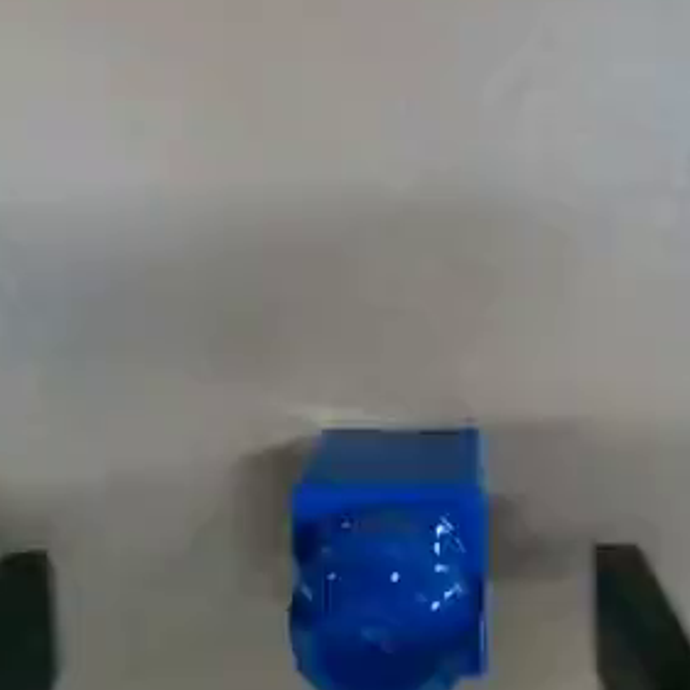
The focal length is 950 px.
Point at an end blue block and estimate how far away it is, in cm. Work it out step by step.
Location: (386, 590)
Edge pixels: (293, 572), (487, 572)
Size in pixels = 487 - 293 = 194 px
Real size ≈ 3.0 cm
Distance from the camera = focal length × real size / size in pixels = 950 × 3.0 / 194 = 14.7 cm
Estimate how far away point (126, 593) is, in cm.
19.2
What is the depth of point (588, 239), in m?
0.183
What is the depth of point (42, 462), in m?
0.192
